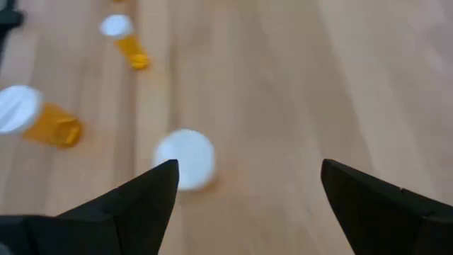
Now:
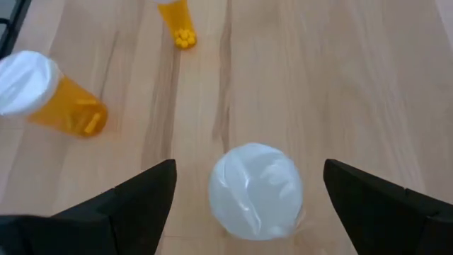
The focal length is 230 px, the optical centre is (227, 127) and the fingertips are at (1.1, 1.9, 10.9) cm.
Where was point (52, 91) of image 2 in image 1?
[38, 114]
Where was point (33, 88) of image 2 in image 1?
[23, 113]
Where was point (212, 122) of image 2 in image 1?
[166, 125]
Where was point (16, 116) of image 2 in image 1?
[11, 135]
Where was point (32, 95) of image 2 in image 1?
[22, 118]
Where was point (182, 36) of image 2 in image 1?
[137, 59]
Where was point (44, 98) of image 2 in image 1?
[32, 119]
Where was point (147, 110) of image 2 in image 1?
[115, 121]
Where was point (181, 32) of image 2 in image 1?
[136, 56]
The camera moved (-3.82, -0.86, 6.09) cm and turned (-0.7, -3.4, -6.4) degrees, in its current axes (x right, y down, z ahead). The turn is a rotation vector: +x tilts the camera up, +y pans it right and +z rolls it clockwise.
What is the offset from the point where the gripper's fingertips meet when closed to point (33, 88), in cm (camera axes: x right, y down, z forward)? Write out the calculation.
Same point in image 1: (23, 113)
Lens distortion: small, but the parallax is too slight for a reliable depth
Depth ≈ 14.0 cm
Right of the camera ≈ -12.0 cm
Down from the camera ≈ -2.4 cm
From the fingertips = (right, down, depth) - fingertips = (-12.0, -2.4, 14.0) - (1.1, 1.9, 10.9) = (-13.1, -4.3, 3.1) cm
Would closing now pinch that exact spot? no
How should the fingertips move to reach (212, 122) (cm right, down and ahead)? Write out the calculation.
Same point in image 1: (166, 125)
Lens distortion: small
With the camera's turn undone = (166, 125) rotated by (0.7, 3.4, 6.4) degrees = (181, 116)
Parallax in x = 181 - 212 = -31 px
Pixels from centre = 181 - 227 = -46 px
Depth = (focal length × move right - pixels from centre × move ahead) / parallax = (230 × (-3.82) - (-46) × 6.09) / (-31) = (-878.6 - (-280.14)) / (-31) = -598.46 / (-31) = 19.3 cm
Right of the camera = (x - centre x) × depth / focal length = (212 - 227) × 19.3 / 230 = -1.3 cm
Down from the camera = (y - centre y) × depth / focal length = (122 - 127) × 19.3 / 230 = -0.4 cm
From the fingertips = (right, down, depth) - fingertips = (-1.3, -0.4, 19.3) - (1.1, 1.9, 10.9) = (-2.4, -2.3, 8.4) cm
Would closing now pinch that exact spot? no
